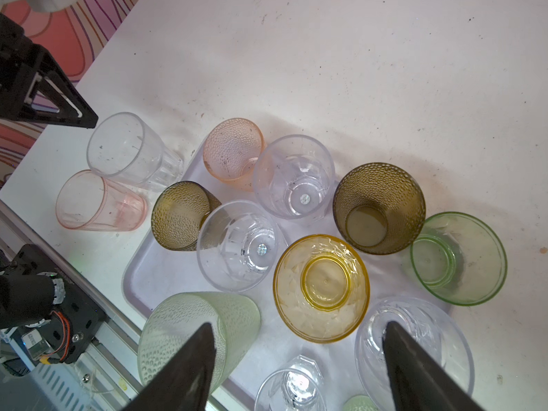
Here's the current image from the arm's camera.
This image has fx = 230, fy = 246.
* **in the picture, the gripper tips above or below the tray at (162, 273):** Below.
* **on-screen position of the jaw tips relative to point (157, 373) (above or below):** Above.
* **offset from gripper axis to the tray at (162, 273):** Left by 7.3 inches and down by 5.7 inches.
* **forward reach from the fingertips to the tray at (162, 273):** 7.6 inches.
